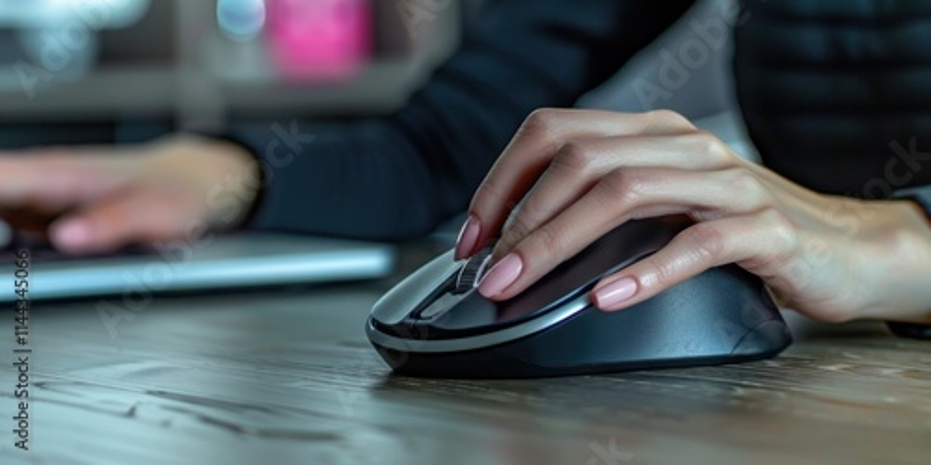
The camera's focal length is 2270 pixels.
> What would a ruler say the black computer mouse is, lengthwise? Roughly is fine. Say it as you would aloud.
twelve centimetres
